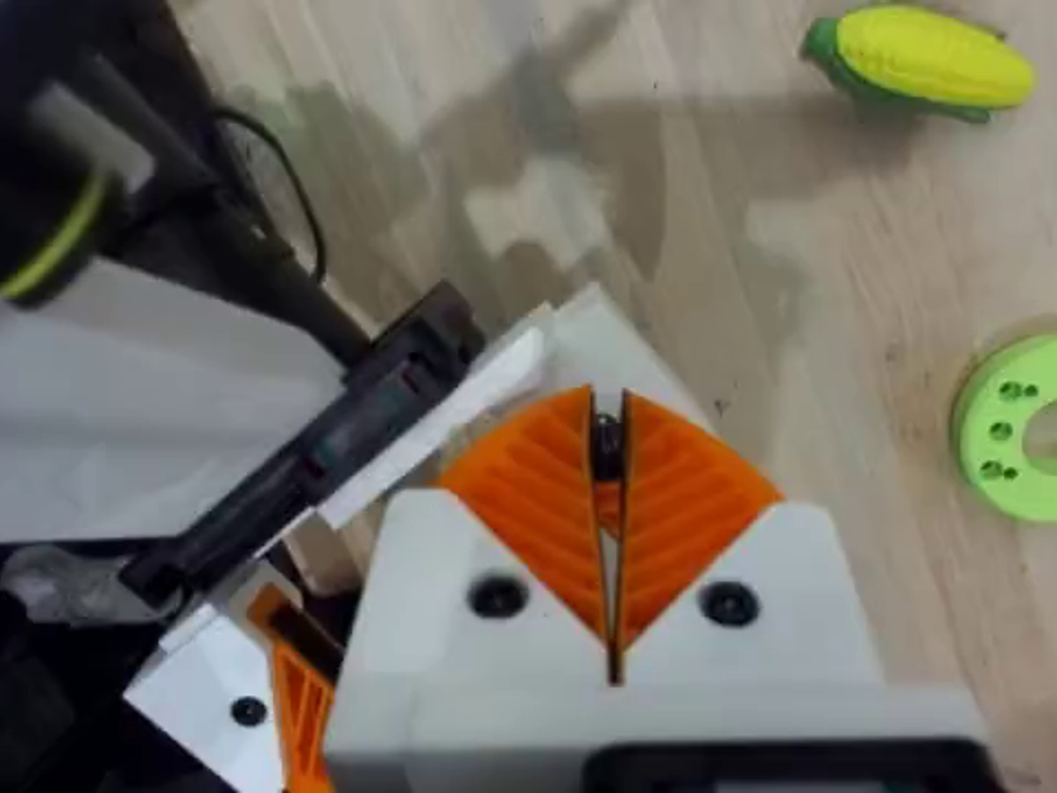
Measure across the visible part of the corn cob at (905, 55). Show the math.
True size ≈ 9.4 cm
Endpoints: (806, 33), (1036, 84)
Size in pixels = sqrt((1036 - 806)^2 + (84 - 33)^2) = 236 px
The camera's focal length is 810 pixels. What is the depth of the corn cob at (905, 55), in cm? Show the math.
Depth = focal length * true size / size in pixels = 810 * 9.4 / 236 = 32.3 cm
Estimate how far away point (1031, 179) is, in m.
0.35
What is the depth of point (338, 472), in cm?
19.0
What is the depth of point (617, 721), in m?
0.10
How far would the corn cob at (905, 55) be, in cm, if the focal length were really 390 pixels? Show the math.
Depth = focal length * true size / size in pixels = 390 * 9.4 / 236 = 15.5 cm
